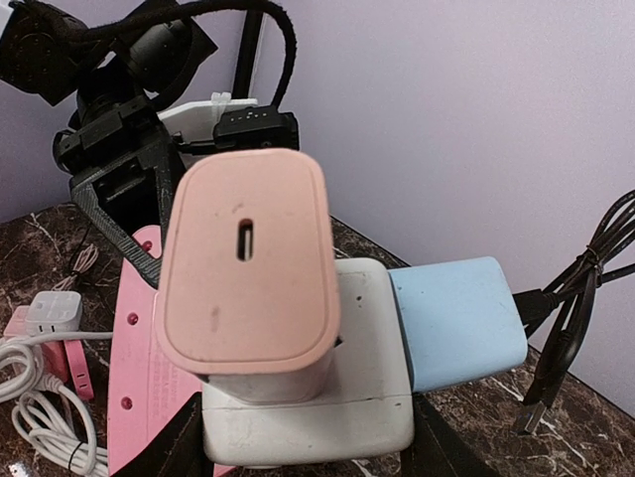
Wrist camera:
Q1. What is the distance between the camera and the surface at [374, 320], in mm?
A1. 91 millimetres

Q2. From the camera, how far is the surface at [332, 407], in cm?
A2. 7.7 centimetres

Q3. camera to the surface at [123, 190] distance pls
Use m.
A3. 0.168 metres

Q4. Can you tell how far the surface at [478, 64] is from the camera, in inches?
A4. 18.0 inches

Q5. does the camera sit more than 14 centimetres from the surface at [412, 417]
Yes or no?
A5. no

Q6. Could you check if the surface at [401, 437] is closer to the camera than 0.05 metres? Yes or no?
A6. no

